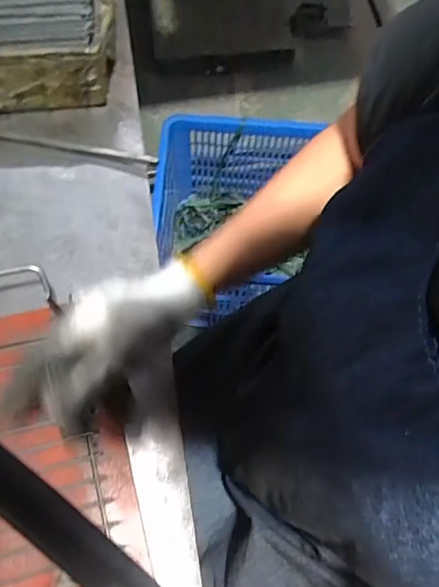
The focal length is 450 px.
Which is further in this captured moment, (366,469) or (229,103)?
(229,103)

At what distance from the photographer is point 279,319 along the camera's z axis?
361mm

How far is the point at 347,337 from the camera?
0.869ft

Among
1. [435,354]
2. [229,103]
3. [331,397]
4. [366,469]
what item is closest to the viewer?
[435,354]

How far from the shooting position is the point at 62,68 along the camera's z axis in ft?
1.652

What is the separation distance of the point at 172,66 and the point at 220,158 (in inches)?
18.06

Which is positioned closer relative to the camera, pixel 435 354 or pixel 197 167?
pixel 435 354

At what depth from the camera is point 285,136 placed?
1104 millimetres

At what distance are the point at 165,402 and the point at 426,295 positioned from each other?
27.9 cm

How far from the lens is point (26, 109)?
0.546 metres

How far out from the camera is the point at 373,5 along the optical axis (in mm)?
1767

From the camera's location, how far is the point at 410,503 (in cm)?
21.6

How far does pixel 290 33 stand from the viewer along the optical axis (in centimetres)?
156.8

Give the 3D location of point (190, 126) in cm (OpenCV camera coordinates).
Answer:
(-6.6, -37.3, 110.0)

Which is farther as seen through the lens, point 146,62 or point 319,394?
point 146,62

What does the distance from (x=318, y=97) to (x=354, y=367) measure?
4.625 ft

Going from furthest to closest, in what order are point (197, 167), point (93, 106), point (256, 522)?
1. point (197, 167)
2. point (93, 106)
3. point (256, 522)

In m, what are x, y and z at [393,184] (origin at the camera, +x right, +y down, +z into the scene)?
(0.088, -0.053, 0.241)

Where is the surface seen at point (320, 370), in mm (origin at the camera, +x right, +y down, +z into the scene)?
(65, 51, 289)

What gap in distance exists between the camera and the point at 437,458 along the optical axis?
0.207 metres

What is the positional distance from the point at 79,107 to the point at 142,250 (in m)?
0.195

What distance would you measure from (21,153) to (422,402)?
0.486 meters

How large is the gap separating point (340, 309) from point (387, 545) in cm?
13.3
